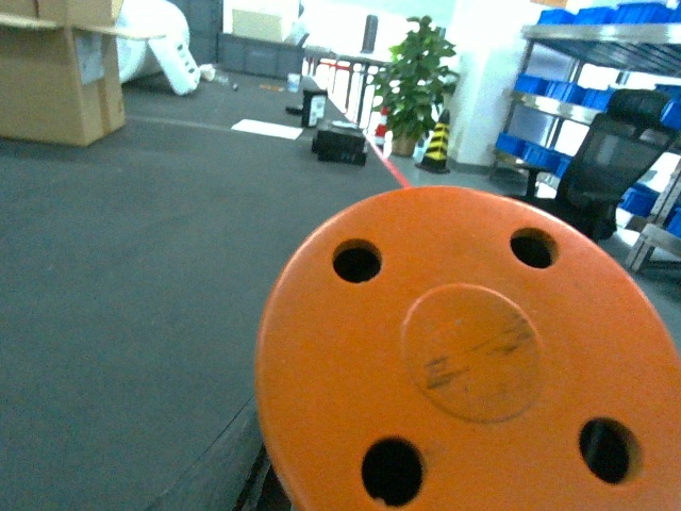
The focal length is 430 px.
[request] Does the point at <320, 115> lie beyond 800 mm of the camera?
A) No
B) Yes
[reply] B) Yes
[request] the point at <182, 366> vs the point at <509, 205>, which is further away
A) the point at <182, 366>
B) the point at <509, 205>
[reply] A) the point at <182, 366>
[request] Between the point at <217, 368> and the point at <193, 214>, what's closest to the camera?
A) the point at <193, 214>
B) the point at <217, 368>
[reply] B) the point at <217, 368>
[request] is the camera less than 600 mm away from the point at <52, 376>
A) Yes
B) No
[reply] A) Yes
[request] Give the depth of the point at <222, 263> relative to the camera.
A) 1339 mm
B) 629 mm
[reply] B) 629 mm
[request] How far is the point at <193, 214> away from the point at <52, 376>?
A) 410 mm
B) 260 mm
[reply] A) 410 mm
